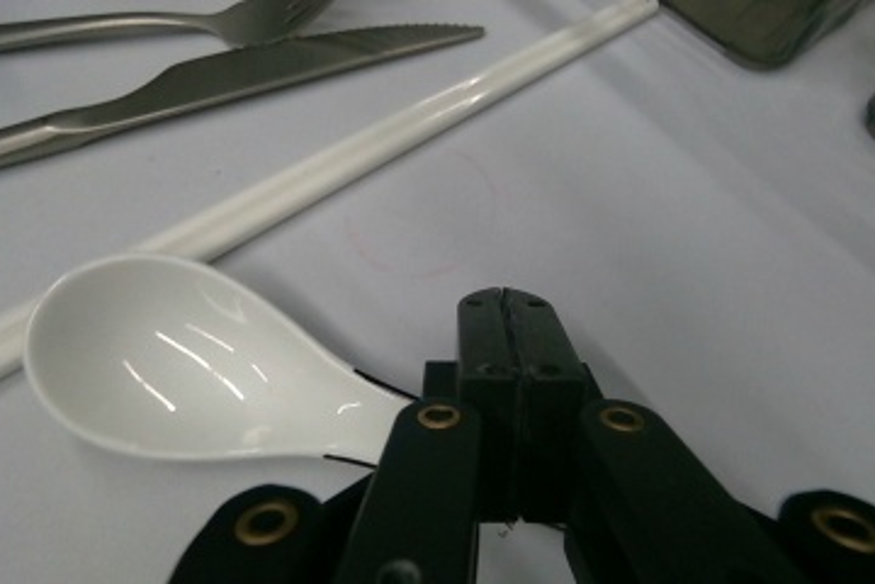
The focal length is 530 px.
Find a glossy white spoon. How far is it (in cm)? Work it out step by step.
Pixel: (178, 366)
Opposite edges: (205, 460), (228, 279)
Apparent size = √((228 - 205)² + (460 - 279)²) = 182 px
True size ≈ 3.7 cm
Depth = focal length · true size / apparent size = 530 · 3.7 / 182 = 10.8 cm
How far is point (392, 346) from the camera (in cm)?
12.3
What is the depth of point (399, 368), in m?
0.121
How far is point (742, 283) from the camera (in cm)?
12.2
